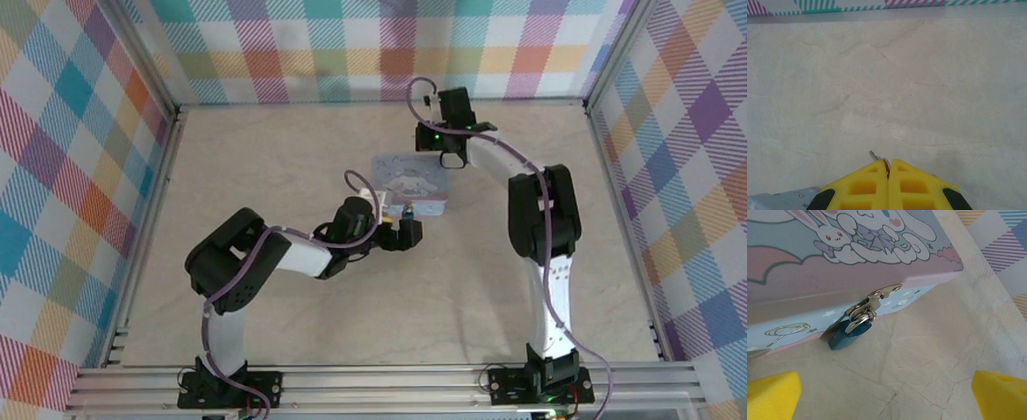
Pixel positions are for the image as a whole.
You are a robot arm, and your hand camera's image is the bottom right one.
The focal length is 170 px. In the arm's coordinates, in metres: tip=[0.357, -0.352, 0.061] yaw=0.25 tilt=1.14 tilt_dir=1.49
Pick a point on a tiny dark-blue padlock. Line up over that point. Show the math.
Tiny dark-blue padlock: pixel (848, 336)
Where the gripper would land: (853, 391)
Error right in the picture ≈ -0.018 m
Error up in the picture ≈ 0.028 m
Picture right, in the arm's axes = (cos(yaw), sin(yaw)) = (cos(0.25), sin(0.25)) = (0.969, 0.247)
Picture up, in the arm's axes = (-sin(yaw), cos(yaw)) = (-0.247, 0.969)
Move = error right * picture right + error up * picture up = -0.018 * (0.969, 0.247) + 0.028 * (-0.247, 0.969) = (-0.024, 0.023) m
Goal = tip + move = (0.357, -0.352) + (-0.024, 0.023) = (0.333, -0.329) m
Length of the move = sqrt((-0.024)^2 + 0.023^2) = 0.033 m
Lined up to begin with (within 0.02 m)? 0.033 >= 0.02, so no
